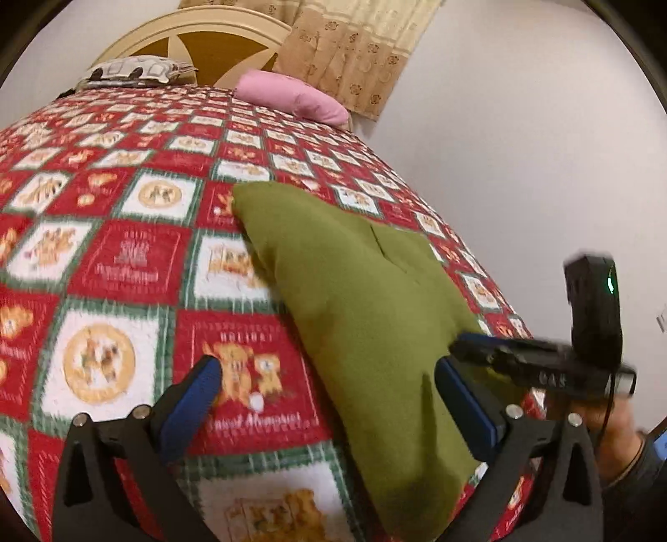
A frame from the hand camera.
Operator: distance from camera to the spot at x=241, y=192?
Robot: 20.2 cm.
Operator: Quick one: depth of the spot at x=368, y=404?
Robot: 10.7 cm.
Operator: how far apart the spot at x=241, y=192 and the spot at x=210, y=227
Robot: 4.0 cm.
